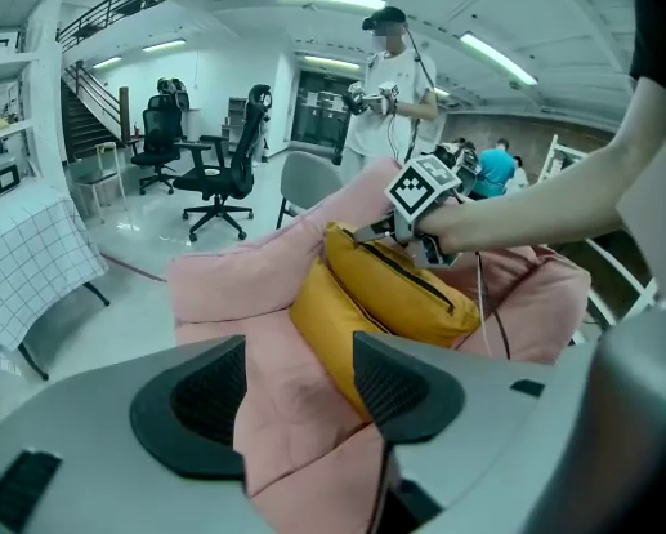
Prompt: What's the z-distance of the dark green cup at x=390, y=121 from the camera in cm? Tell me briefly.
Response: There isn't a dark green cup in this view.

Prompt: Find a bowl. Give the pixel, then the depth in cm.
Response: I'd need a view that shows the bowl, and this one doesn't.

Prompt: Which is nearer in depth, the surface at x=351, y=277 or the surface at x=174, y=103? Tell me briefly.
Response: The nearer one is the surface at x=351, y=277.

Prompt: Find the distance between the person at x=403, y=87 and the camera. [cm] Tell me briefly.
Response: It's roughly 78.1 centimetres from the lens.

